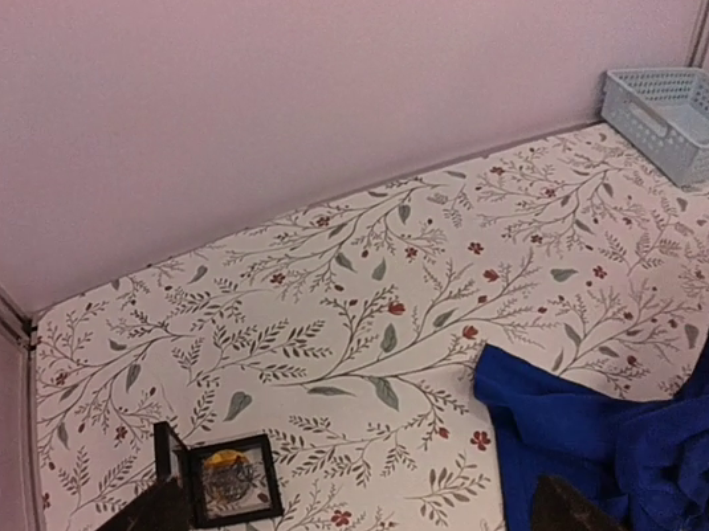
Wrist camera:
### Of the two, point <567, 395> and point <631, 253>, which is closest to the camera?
point <567, 395>

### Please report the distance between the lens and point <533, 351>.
about 38.9 cm

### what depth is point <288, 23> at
about 38.8 cm

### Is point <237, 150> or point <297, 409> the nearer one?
point <297, 409>

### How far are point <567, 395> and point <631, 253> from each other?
about 22.1 cm

